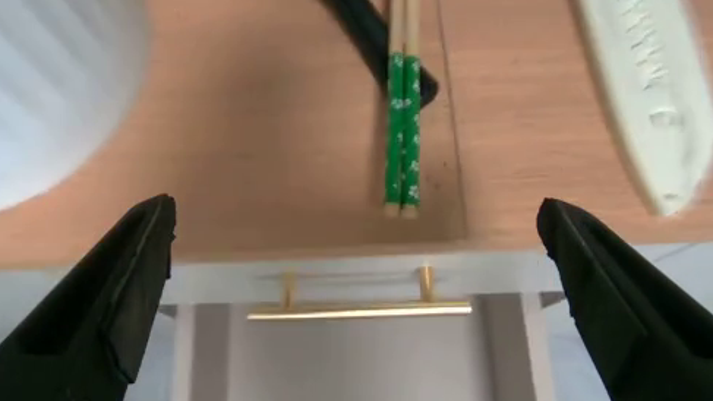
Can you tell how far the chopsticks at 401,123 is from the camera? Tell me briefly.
0.228 metres or so.
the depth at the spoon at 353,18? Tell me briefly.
It's about 0.250 metres away.
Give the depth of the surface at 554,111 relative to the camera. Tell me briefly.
The surface at 554,111 sits about 0.246 metres away.
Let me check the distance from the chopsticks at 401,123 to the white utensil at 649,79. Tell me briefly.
0.125 metres
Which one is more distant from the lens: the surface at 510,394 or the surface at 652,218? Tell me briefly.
The surface at 510,394, I'd say.
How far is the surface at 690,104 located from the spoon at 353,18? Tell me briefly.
~0.170 metres
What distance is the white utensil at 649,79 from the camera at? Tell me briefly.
0.244 metres, roughly.
